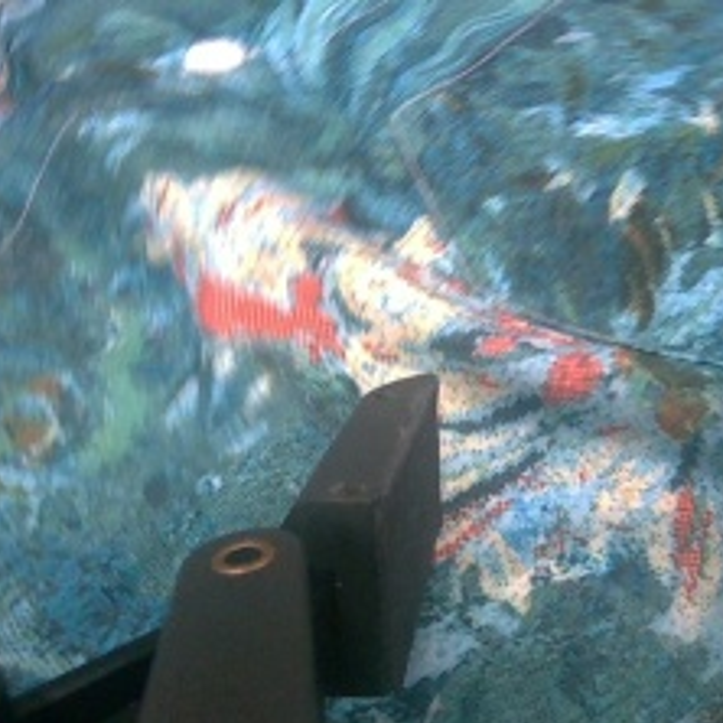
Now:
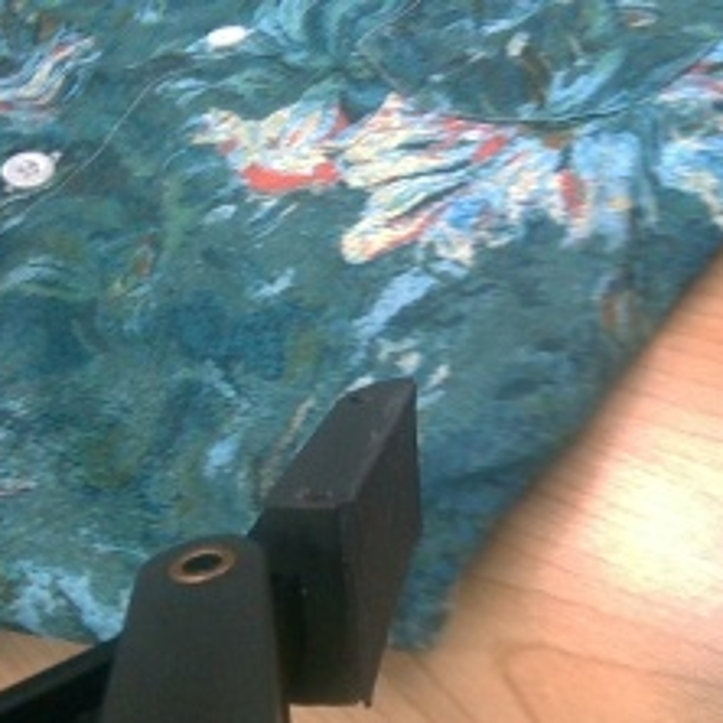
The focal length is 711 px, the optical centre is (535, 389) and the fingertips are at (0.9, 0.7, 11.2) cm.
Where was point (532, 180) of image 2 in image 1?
[634, 492]
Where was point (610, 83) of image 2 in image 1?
out of view
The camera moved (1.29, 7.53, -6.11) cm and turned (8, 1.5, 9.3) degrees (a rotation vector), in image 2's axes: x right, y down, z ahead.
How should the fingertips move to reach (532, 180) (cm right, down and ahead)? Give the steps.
Match in image 1: (634, 492)
Lens distortion: small
With the camera's turn undone = (634, 492) rotated by (-8, -1.5, -9.3) degrees = (642, 579)
Parallax in y = 579 - 180 = 399 px
Pixels from centre = 579 - 389 = 190 px
Depth = (focal length * move down - pixels from centre * move ahead) / parallax = (711 * 7.53 - 190 * (-6.11)) / 399 = (5353.83 - (-1160.9)) / 399 = 6514.73 / 399 = 16.3 cm
Right of the camera = (x - centre x) * depth / focal length = (532 - 535) * 16.3 / 711 = -0.1 cm
Down from the camera = (y - centre y) * depth / focal length = (180 - 389) * 16.3 / 711 = -4.8 cm
Offset = (right, down, depth) - fingertips = (-0.1, -4.8, 16.3) - (0.9, 0.7, 11.2) = (-1.0, -5.5, 5.1) cm
Between the fingers? no
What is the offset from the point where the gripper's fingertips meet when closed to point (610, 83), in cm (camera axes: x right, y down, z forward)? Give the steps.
Match in image 1: out of view, so can't triangulate
Depth ≈ 18.3 cm
Right of the camera = (x - centre x) * depth / focal length = (610 - 535) * 18.3 / 711 = 1.9 cm
Down from the camera = (y - centre y) * depth / focal length = (83 - 389) * 18.3 / 711 = -7.9 cm
Offset = (right, down, depth) - fingertips = (1.9, -7.9, 18.3) - (0.9, 0.7, 11.2) = (1.0, -8.6, 7.1) cm
Between the fingers? no
